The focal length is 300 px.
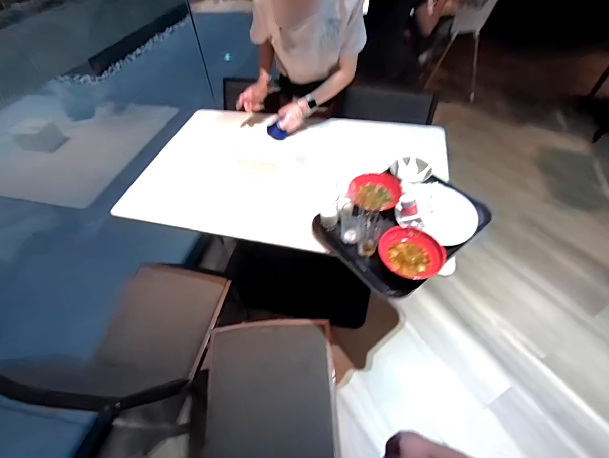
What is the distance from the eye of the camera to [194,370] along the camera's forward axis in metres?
1.05

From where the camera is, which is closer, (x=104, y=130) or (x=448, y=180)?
(x=448, y=180)

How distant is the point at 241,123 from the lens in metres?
1.52

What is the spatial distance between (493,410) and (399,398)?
1.284 ft

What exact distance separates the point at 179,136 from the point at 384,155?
100.3cm

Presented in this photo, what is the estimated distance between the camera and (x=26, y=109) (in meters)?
1.38

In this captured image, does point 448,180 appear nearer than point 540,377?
Yes

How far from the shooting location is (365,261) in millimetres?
900

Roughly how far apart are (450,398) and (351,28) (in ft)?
5.15

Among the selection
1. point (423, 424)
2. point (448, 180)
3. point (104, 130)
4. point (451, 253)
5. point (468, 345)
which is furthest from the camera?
point (104, 130)

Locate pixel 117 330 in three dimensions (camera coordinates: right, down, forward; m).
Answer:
(-0.737, 0.394, 1.159)

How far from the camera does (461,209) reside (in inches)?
38.09

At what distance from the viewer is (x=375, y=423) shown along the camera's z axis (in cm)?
131.0

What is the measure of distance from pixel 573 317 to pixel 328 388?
1339 mm

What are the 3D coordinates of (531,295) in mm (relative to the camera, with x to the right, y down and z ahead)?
(1156, 334, 1600)

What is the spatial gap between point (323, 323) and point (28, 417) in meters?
1.22

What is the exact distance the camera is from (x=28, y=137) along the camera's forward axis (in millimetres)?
1395

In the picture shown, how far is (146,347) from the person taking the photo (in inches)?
45.57

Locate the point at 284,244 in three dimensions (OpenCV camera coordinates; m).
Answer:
(-0.069, 0.049, 0.997)

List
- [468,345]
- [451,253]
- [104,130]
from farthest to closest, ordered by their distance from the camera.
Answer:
[104,130] > [468,345] > [451,253]

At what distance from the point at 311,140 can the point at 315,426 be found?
3.434 feet

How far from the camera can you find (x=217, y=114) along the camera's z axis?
63.54 inches
